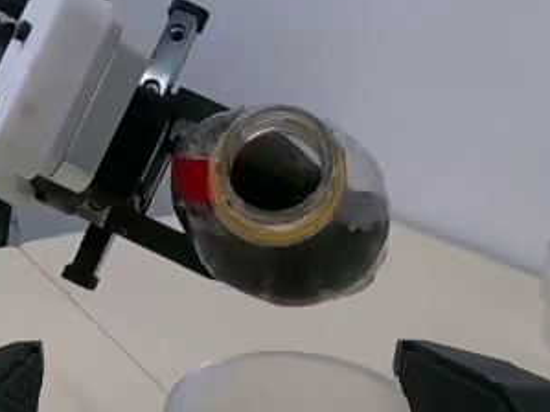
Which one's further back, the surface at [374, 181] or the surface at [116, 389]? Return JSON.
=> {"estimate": "surface at [116, 389]"}
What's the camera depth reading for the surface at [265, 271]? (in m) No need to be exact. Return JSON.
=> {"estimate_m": 0.18}
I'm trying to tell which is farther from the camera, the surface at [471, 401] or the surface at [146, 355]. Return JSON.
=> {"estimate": "surface at [146, 355]"}
